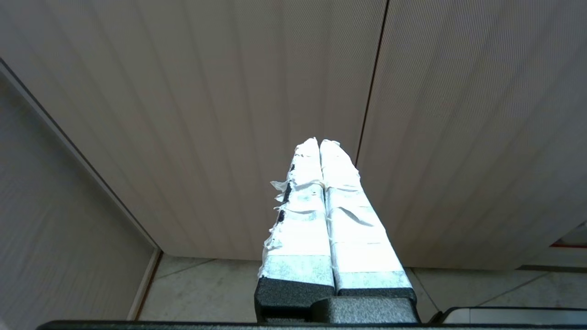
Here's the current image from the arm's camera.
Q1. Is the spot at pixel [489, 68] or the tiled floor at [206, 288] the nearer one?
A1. The spot at pixel [489, 68].

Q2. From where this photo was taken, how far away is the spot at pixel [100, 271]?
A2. Approx. 56.8 centimetres.

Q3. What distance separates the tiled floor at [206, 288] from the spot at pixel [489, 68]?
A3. Approx. 71.7 centimetres.

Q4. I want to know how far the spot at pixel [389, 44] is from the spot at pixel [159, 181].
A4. Approx. 40.1 centimetres.

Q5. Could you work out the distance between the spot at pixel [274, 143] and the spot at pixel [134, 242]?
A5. Approx. 48.3 centimetres.

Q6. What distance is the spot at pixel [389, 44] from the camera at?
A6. Approx. 29.2 centimetres.

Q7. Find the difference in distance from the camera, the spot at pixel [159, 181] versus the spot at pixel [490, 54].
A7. Approx. 19.7 centimetres.

